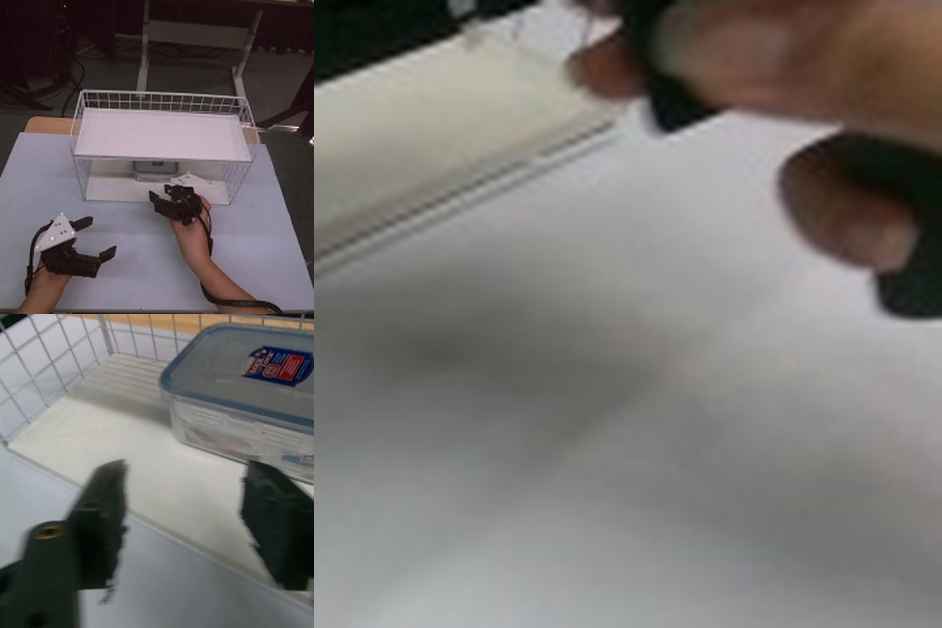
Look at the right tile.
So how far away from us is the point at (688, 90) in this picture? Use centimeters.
23.6 centimeters.
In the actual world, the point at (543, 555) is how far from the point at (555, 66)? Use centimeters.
22.7 centimeters.
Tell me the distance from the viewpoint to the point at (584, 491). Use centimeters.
27.9 centimeters.
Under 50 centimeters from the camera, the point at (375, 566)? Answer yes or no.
Yes.
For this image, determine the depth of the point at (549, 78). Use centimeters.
43.1 centimeters.
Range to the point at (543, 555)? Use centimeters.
25.6 centimeters.
